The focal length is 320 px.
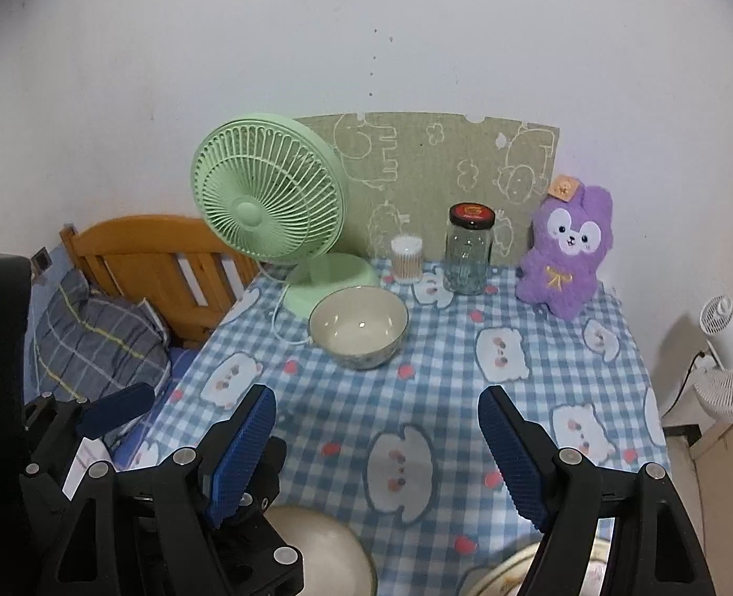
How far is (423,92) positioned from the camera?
422mm

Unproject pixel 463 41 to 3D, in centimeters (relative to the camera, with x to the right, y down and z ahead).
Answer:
(13.8, -37.8, 35.0)

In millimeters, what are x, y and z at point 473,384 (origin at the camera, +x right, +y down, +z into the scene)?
(139, 112, 394)

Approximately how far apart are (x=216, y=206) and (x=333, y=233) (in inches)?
6.07

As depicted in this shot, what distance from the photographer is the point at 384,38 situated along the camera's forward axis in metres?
0.37

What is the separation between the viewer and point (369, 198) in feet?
1.85

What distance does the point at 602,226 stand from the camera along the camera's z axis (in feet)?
1.30

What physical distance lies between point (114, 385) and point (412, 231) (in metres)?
0.88

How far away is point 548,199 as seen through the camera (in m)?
0.45

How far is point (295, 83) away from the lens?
44.8 centimetres

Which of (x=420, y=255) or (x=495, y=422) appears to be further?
(x=420, y=255)

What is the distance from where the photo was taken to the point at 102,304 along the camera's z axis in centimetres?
82.7

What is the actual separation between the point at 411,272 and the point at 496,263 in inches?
6.84

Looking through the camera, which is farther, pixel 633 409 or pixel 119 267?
pixel 119 267

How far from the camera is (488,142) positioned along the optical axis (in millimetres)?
447

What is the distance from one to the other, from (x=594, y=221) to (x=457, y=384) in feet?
1.08

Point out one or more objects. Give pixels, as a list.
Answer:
- patterned plate [505,594]

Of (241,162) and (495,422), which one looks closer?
(495,422)
